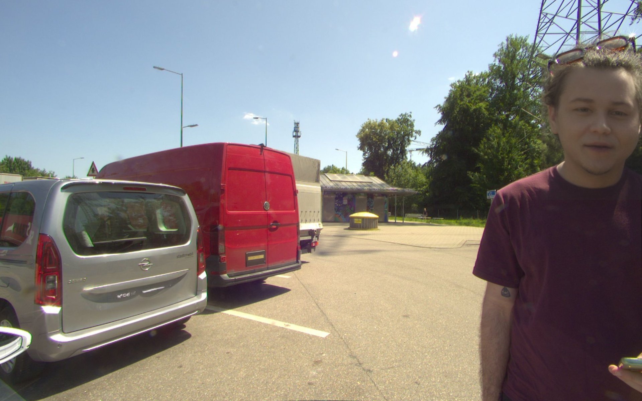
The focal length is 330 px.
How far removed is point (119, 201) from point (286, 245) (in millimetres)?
3064

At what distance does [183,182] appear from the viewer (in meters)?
5.44

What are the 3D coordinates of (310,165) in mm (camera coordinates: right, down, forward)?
(-320, -1109, 9178)

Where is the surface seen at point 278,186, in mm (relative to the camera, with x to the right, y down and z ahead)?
(-765, -331, 5788)

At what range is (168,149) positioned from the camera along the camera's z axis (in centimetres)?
584

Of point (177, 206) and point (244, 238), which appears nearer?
point (177, 206)

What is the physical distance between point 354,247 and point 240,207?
8561 millimetres

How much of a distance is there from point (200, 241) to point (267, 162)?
204cm

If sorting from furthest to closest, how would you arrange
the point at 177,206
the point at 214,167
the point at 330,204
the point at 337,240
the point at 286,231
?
the point at 330,204
the point at 337,240
the point at 286,231
the point at 214,167
the point at 177,206

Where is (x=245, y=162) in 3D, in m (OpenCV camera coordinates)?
(-1.21, -0.68, 5.23)

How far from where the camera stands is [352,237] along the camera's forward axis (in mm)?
17180

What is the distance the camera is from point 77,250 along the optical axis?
2.86 meters

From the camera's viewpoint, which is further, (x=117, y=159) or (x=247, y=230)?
(x=117, y=159)

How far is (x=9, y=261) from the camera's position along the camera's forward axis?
9.26 feet

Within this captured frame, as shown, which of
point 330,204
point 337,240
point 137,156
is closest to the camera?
point 137,156

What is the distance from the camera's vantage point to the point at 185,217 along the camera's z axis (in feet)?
12.6

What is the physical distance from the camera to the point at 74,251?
9.32 ft

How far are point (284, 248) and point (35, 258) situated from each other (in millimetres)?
3582

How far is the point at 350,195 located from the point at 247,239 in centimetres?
2494

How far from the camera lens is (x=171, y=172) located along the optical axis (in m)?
5.72

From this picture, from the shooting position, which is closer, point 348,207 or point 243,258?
point 243,258

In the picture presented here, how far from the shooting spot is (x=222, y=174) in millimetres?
4944

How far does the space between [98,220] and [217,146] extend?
2347 mm
